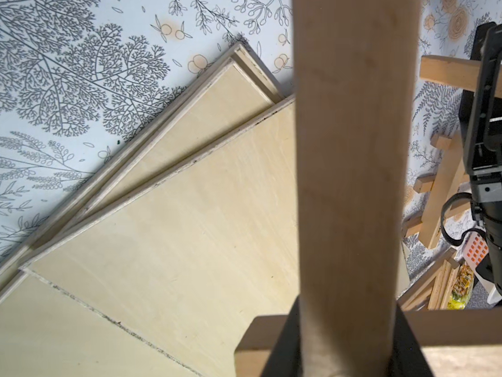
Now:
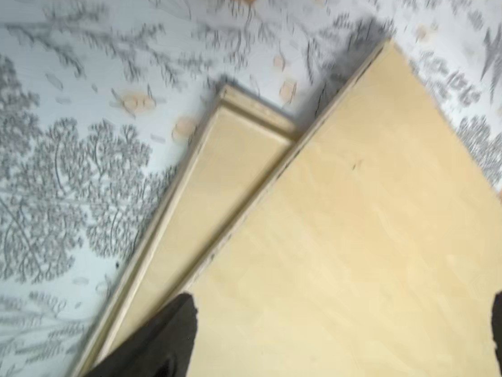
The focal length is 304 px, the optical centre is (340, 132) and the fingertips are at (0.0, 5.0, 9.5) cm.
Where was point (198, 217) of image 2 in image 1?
[191, 131]
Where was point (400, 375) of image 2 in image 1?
[284, 273]
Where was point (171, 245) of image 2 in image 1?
[166, 144]
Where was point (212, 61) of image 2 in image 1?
[236, 20]
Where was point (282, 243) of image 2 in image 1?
[243, 168]
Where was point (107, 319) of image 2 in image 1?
[104, 177]
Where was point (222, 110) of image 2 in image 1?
[233, 62]
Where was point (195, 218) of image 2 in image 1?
[188, 131]
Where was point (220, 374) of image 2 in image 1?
[172, 236]
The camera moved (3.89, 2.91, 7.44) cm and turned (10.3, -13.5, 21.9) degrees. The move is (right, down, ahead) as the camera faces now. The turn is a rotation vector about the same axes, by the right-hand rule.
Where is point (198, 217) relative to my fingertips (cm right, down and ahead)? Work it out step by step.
Match in image 1: (191, 131)
Lens distortion: small
Without the rotation = (191, 131) rotated by (-10.3, 13.5, -21.9) degrees = (287, 223)
Disparity in x = 287 − 198 = 89 px
Pixels from centre = 287 − 340 = -53 px
Depth = (focal length × move right − pixels from centre × move ahead) / disparity = (304 × 3.89 − (-53) × 7.44) / 89 = (1182.56 − (-394.32)) / 89 = 1576.88 / 89 = 17.7 cm
Right of the camera ≈ -8.2 cm
Down from the camera ≈ 4.6 cm
Offset = (right, down, depth) − fingertips = (-8.2, 4.6, 17.7) − (0.0, 5.0, 9.5) = (-8.2, -0.4, 8.2) cm
If I closed now, would that point be between the fingertips? no
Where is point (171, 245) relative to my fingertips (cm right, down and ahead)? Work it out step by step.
Match in image 1: (166, 144)
Lens distortion: small
Without the rotation = (166, 144) rotated by (-10.3, 13.5, -21.9) degrees = (271, 243)
Disparity in x = 271 − 171 = 100 px
Pixels from centre = 271 − 340 = -69 px
Depth = (focal length × move right − pixels from centre × move ahead) / disparity = (304 × 3.89 − (-69) × 7.44) / 100 = (1182.56 − (-513.36)) / 100 = 1695.92 / 100 = 17.0 cm
Right of the camera ≈ -9.5 cm
Down from the camera ≈ 5.9 cm
Offset = (right, down, depth) − fingertips = (-9.5, 5.9, 17.0) − (0.0, 5.0, 9.5) = (-9.5, 0.9, 7.5) cm
If I closed now, would that point be between the fingertips? no
